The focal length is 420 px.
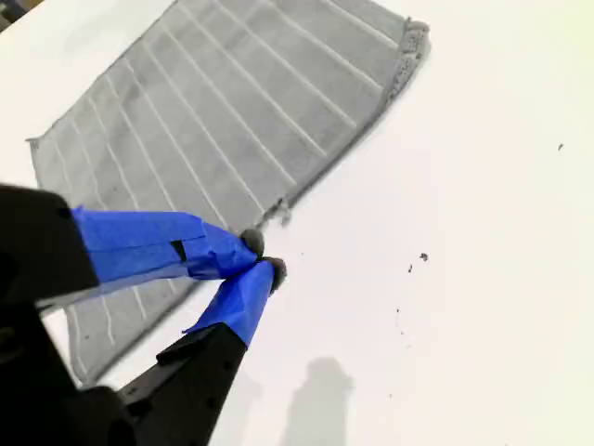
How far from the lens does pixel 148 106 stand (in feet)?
1.204

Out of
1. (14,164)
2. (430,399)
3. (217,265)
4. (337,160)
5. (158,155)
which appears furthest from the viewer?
(14,164)

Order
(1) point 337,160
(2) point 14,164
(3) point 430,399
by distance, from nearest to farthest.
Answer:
1. (3) point 430,399
2. (1) point 337,160
3. (2) point 14,164

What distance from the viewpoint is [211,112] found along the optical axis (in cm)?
32.2

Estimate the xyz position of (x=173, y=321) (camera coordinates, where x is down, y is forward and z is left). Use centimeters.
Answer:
(6.1, 26.0, 7.9)

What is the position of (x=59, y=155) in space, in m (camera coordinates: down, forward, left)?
(-0.064, 0.407, 0.232)

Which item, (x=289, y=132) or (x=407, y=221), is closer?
(x=407, y=221)

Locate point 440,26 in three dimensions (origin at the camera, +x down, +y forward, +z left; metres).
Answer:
(-0.116, 0.250, -0.083)

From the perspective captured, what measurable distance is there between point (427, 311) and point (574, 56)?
0.465 ft

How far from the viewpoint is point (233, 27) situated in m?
0.357

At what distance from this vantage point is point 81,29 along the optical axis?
0.534 m

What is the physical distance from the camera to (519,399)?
0.161 metres

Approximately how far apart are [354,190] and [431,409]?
0.115 meters

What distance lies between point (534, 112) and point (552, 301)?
0.296ft

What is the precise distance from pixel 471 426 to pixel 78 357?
0.809 ft

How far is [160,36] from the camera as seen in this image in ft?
1.356

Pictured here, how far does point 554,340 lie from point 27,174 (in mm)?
471

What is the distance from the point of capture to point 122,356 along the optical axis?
269mm

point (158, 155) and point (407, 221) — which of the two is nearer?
point (407, 221)

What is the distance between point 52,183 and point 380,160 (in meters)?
0.318

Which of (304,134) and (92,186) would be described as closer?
(304,134)

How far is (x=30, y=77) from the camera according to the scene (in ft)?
1.806

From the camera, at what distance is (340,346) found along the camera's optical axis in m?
0.205
